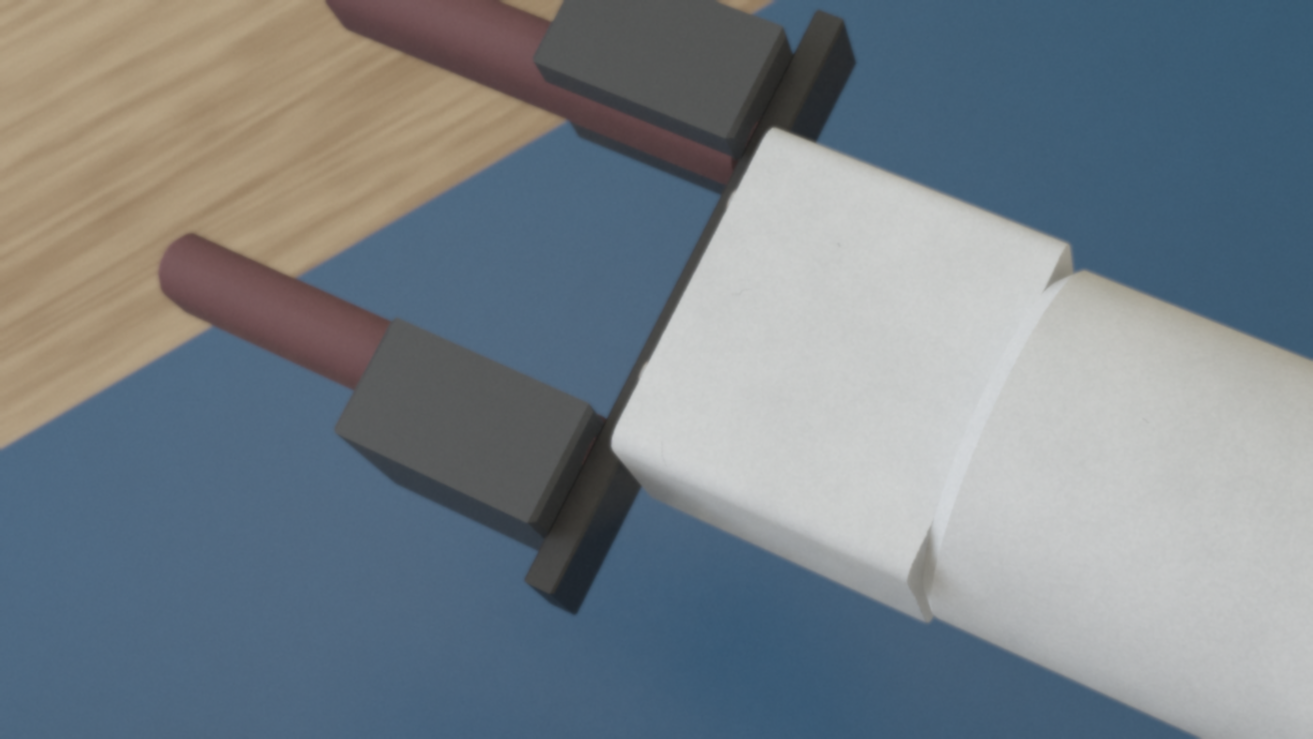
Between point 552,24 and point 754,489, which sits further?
point 552,24

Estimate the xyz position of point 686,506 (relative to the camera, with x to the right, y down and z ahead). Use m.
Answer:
(0.005, 0.024, 0.435)

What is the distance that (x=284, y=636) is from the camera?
22.67 inches

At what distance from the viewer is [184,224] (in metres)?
1.618

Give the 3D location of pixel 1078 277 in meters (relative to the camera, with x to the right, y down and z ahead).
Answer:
(0.070, -0.015, 0.406)

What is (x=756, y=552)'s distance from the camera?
22.82 inches

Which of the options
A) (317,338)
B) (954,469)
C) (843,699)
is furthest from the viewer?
(843,699)

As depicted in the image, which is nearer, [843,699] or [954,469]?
[954,469]

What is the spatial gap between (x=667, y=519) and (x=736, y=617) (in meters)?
0.030

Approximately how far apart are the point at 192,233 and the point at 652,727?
0.176 metres

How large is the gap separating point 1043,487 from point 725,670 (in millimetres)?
196

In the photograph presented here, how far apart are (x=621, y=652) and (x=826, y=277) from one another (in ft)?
0.597

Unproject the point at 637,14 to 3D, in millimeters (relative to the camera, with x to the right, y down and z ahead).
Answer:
(-3, -63, 437)

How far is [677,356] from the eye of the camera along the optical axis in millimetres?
413

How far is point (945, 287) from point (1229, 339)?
47 mm

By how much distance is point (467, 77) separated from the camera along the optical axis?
0.465 meters

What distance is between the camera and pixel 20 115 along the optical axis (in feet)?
5.442

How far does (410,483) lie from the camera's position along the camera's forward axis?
0.443 m

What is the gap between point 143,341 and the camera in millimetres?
1583

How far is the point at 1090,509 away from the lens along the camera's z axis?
0.381 m

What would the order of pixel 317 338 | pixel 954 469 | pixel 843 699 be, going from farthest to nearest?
pixel 843 699 → pixel 317 338 → pixel 954 469

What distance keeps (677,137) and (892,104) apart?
0.659 ft

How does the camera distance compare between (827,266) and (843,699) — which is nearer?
(827,266)
